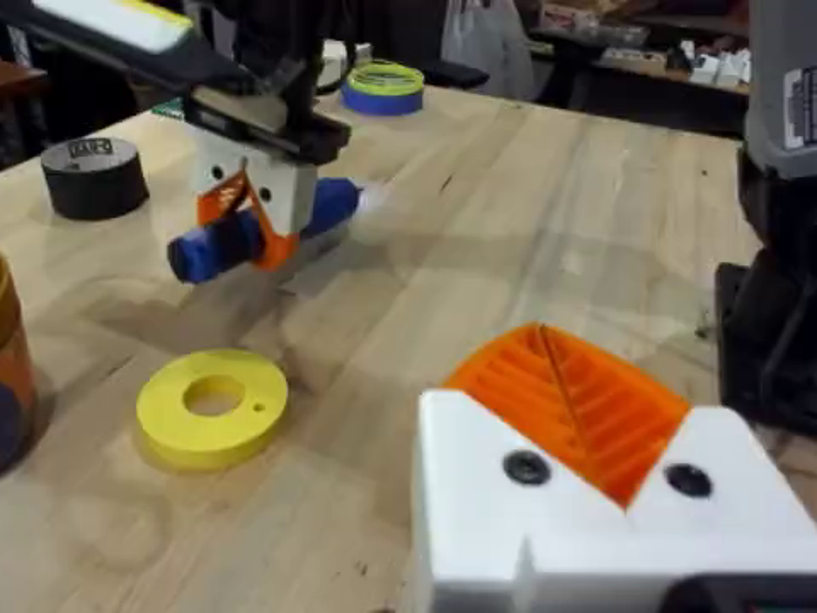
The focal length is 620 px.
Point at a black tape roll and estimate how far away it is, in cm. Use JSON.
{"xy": [89, 174], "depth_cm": 55.0}
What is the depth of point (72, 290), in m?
0.48
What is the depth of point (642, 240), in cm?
60.5
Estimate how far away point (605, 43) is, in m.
1.72
